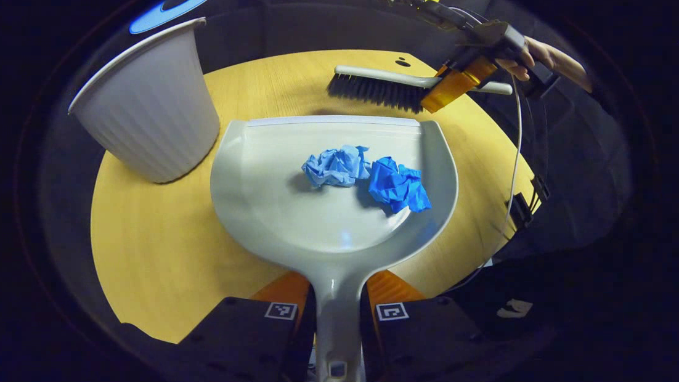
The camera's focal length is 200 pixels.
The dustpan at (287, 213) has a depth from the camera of 14.5 cm.
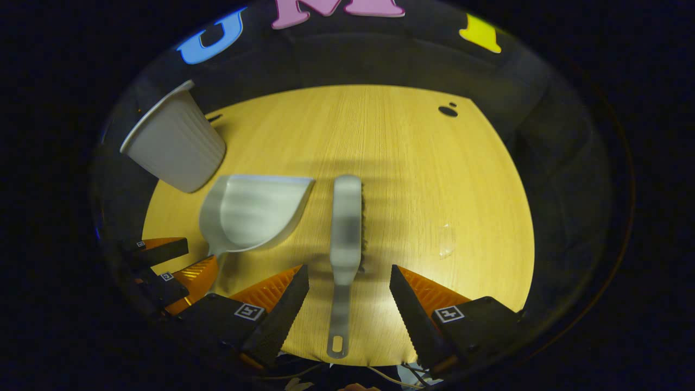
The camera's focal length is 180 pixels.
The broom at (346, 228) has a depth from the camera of 19.1 cm.
